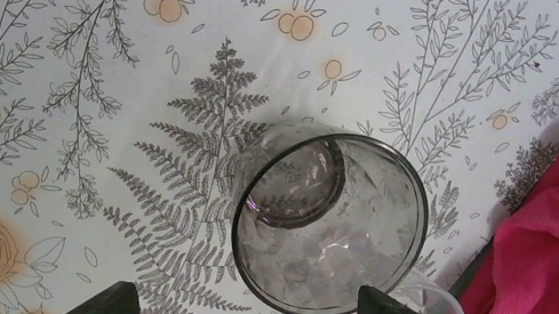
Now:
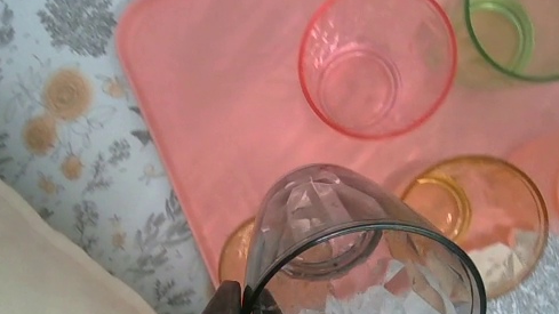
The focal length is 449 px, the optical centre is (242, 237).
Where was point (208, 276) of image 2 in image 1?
out of view
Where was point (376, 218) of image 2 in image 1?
moved
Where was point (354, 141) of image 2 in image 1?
out of view
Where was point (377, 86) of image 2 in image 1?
out of view
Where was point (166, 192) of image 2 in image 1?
out of view
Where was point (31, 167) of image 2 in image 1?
out of view
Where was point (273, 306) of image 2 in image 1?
on the gripper
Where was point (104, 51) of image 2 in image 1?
out of view
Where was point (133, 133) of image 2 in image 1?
out of view
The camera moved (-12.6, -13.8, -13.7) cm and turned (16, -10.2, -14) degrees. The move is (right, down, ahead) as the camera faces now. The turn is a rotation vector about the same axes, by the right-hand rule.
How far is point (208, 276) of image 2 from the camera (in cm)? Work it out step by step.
Match in image 1: out of view, so can't triangulate
Depth ≈ 36.6 cm
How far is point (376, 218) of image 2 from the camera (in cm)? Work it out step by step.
Match in image 1: it moved, so can't triangulate
Depth ≈ 12.7 cm
